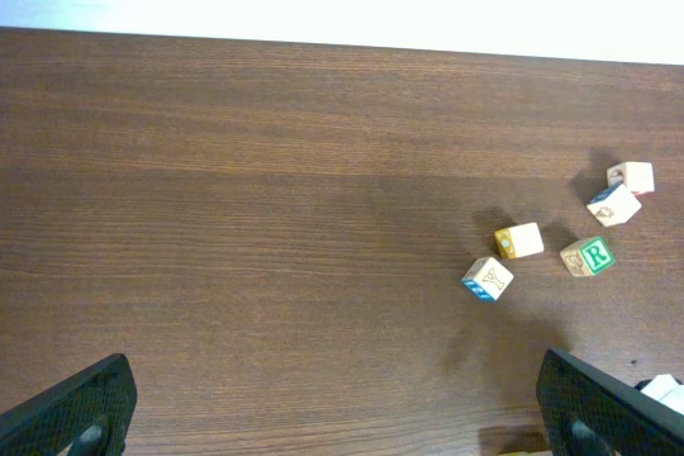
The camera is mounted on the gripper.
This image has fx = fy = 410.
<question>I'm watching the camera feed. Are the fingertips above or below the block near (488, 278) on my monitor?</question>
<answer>Below.</answer>
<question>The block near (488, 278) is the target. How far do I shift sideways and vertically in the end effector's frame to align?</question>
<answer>Right 14.3 cm, down 14.3 cm.</answer>
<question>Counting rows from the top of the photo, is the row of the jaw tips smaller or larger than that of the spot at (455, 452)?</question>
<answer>Smaller.</answer>
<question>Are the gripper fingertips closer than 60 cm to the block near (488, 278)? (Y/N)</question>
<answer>Y.</answer>
